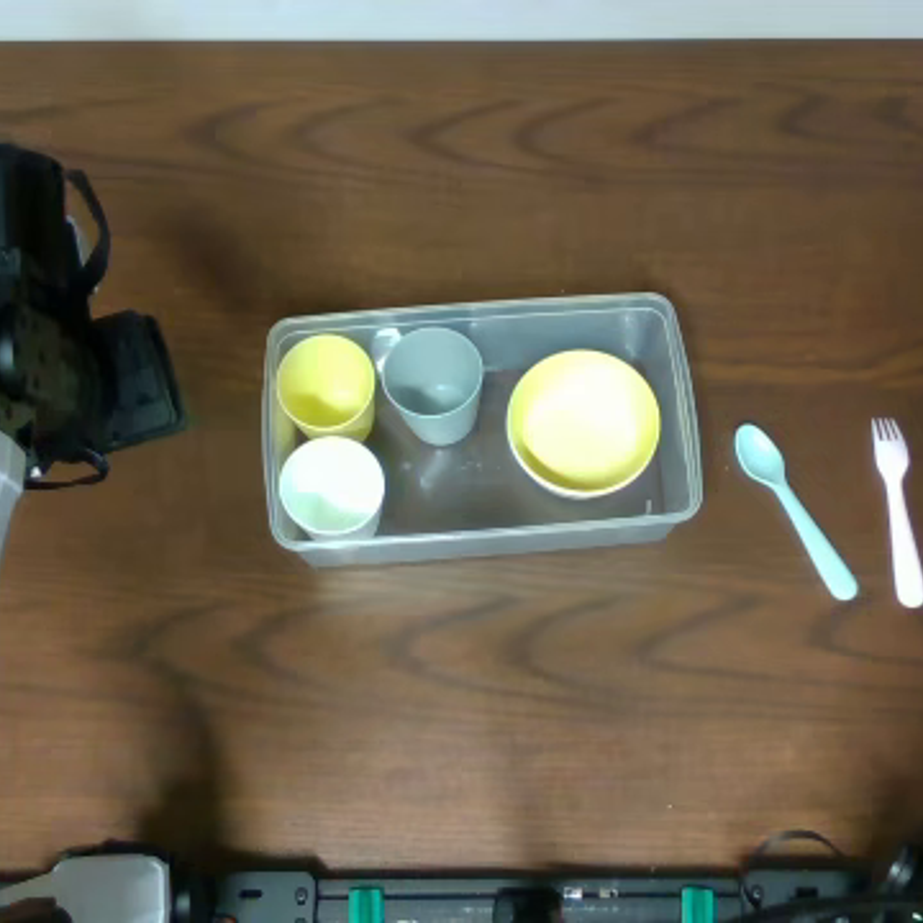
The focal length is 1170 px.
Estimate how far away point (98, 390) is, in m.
0.59
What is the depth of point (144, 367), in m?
0.62
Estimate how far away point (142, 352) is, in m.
0.62
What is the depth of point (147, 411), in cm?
62.2
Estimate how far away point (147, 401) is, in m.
0.62
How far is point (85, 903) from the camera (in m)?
0.57
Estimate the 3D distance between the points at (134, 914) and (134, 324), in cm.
32.2
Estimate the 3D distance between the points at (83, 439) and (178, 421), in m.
0.05
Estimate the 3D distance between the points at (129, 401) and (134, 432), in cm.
1.7
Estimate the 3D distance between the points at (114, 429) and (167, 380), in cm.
4.2
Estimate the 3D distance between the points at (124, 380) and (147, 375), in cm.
1.3
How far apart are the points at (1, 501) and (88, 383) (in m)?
0.13
